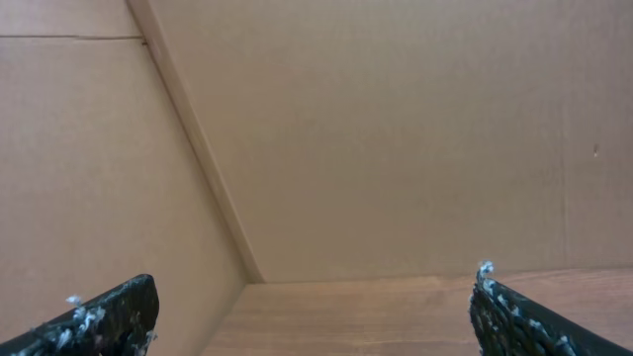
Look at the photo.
(1) Tell me how far into the scene the spot at pixel (49, 52) sits, measured from the camera. Don't use digits.
Solution: Five hundred thirty-nine millimetres.
(2) The spot at pixel (504, 119) and the spot at pixel (371, 243): which of them is farther from the lens?
Solution: The spot at pixel (371, 243).
(3) In this picture, how far from the camera is the spot at pixel (97, 44)? Don't use digits.
Solution: Six hundred fifteen millimetres.
(4) what is distance of the spot at pixel (536, 200) to the camera
Don't use digits.
Solution: Five hundred sixty-two millimetres.
(5) Camera-to-spot at pixel (332, 123) range? Don't use digits.
Solution: Six hundred twenty-one millimetres.
(6) Looking at this photo, what's the depth of the spot at pixel (513, 273)? Don't use digits.
Solution: Six hundred twenty-five millimetres.
